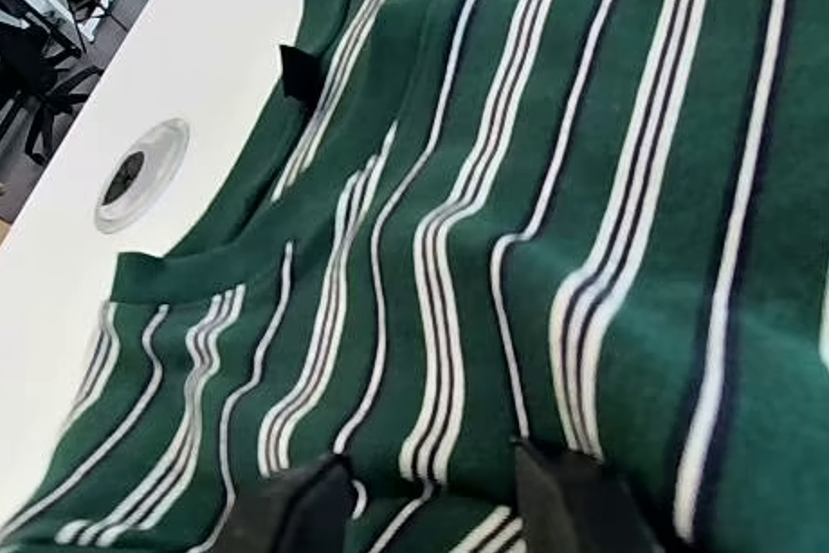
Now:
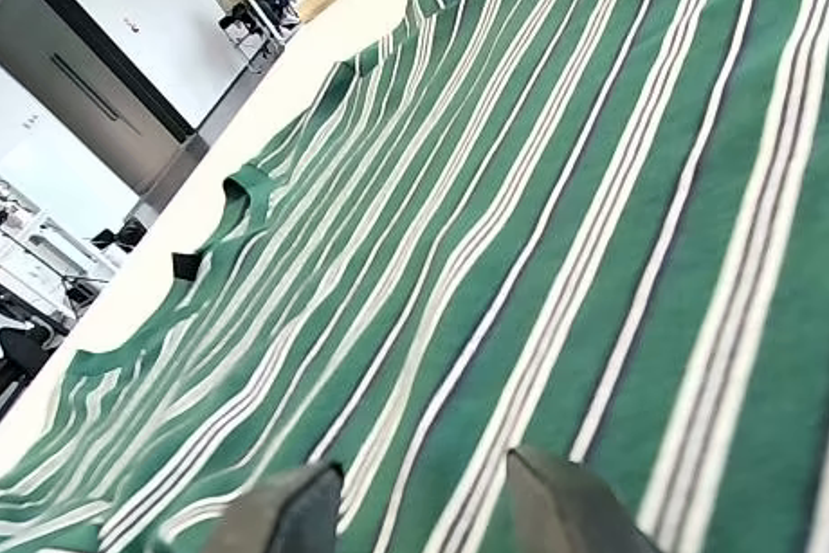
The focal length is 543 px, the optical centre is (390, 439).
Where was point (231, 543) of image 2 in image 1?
on the gripper
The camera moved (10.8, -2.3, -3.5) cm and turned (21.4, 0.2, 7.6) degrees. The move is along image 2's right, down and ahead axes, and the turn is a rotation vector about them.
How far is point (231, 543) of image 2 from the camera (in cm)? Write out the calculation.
Match in image 1: it moves with the camera, so can't triangulate
Depth ≈ 6.8 cm
